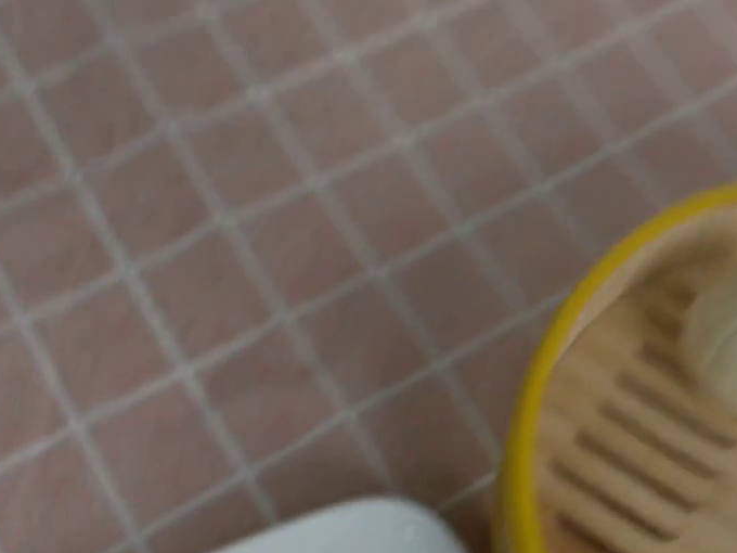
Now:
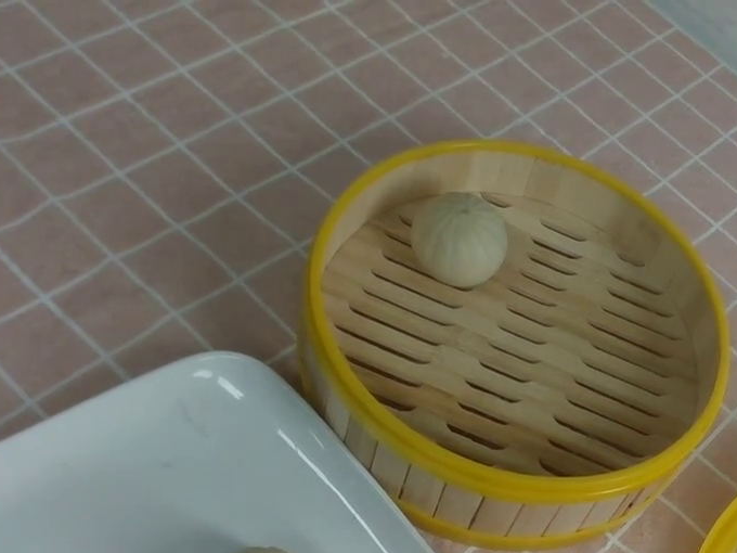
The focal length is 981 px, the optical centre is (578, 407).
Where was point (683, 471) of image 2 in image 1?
out of view
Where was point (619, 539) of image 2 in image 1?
out of view
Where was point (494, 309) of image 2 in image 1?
out of view
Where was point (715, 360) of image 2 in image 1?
out of view
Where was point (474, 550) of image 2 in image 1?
out of view
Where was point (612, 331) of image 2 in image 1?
out of view
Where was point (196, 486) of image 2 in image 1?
out of view
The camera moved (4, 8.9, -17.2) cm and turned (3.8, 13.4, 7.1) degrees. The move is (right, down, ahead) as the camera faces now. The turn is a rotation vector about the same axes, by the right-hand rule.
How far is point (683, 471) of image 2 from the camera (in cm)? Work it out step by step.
In image 1: out of view, so can't triangulate
Estimated depth: about 56.4 cm
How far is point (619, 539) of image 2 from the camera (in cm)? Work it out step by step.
In image 1: out of view, so can't triangulate
Estimated depth: about 52.7 cm
